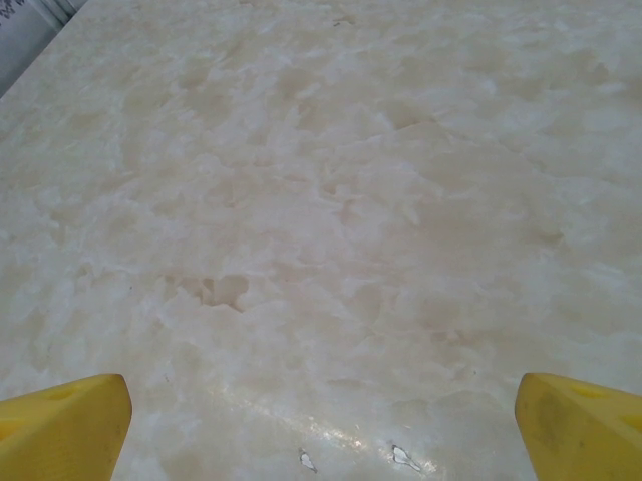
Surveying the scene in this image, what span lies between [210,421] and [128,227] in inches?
7.69

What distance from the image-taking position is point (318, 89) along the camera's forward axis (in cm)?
36.8

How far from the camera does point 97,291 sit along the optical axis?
1.070 feet

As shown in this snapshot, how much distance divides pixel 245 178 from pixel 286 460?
0.717 feet

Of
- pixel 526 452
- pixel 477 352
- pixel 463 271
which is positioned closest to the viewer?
pixel 526 452

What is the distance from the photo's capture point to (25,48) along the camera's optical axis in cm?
66.2

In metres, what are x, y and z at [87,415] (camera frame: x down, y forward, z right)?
(0.034, 0.078, -0.047)

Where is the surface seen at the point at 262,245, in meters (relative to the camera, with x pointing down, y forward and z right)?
(0.000, 0.299, -0.044)

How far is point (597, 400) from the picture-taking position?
7.5cm

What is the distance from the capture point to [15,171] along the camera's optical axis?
1.507 ft

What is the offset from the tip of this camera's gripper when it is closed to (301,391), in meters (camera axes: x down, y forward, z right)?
(0.053, 0.143, -0.013)

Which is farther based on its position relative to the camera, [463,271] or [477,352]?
[463,271]

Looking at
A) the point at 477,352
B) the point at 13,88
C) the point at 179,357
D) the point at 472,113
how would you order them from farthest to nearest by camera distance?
the point at 13,88 > the point at 472,113 > the point at 179,357 > the point at 477,352

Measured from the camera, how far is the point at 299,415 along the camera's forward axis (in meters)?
0.230

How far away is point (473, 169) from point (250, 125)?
20.7 cm

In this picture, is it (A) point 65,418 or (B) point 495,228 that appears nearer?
(A) point 65,418

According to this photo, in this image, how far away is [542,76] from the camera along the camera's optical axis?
0.298m

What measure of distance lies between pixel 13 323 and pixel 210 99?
27.6cm

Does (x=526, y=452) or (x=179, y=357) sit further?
(x=179, y=357)

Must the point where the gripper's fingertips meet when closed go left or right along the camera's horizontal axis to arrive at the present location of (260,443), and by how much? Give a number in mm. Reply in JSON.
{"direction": "left", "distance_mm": 36}

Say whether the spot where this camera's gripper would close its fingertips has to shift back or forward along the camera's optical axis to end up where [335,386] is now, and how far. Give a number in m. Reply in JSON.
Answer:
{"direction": "forward", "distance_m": 0.139}

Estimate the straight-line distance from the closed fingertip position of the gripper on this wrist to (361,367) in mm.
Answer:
147

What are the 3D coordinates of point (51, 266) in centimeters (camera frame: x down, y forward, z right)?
(2.0, 35.9, -24.8)

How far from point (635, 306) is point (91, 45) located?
27.47 inches

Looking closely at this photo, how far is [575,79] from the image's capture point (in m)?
0.288

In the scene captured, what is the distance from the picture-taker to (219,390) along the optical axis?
0.827ft

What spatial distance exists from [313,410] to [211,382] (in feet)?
0.239
